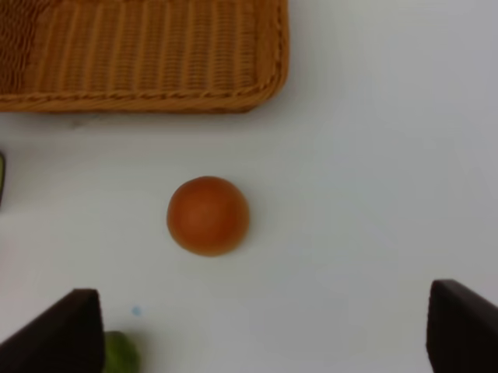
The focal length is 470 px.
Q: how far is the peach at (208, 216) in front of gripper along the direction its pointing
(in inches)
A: 8.8 inches.
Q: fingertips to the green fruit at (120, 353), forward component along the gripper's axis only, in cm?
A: 17.4 centimetres.
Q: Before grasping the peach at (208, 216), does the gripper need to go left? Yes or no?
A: Yes.
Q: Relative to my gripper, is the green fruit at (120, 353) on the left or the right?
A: Left.
